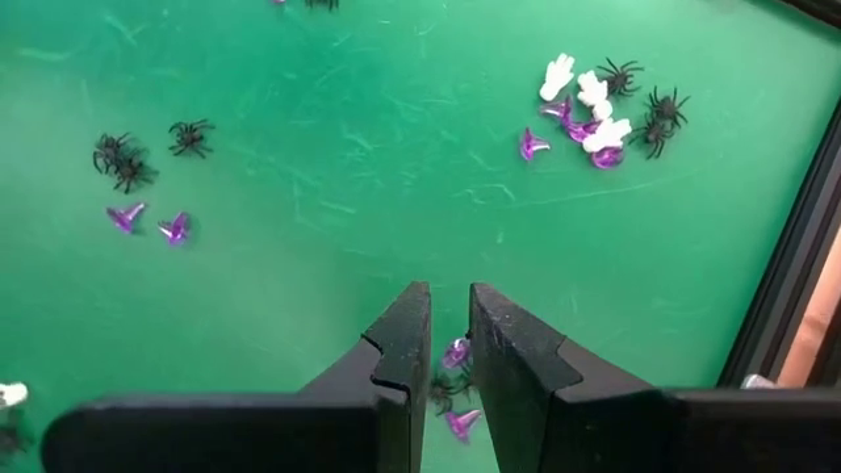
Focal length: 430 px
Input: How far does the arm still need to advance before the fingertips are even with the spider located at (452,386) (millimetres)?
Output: 134
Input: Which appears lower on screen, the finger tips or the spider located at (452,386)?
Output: the spider located at (452,386)
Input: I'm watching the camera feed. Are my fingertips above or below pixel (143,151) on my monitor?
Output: below
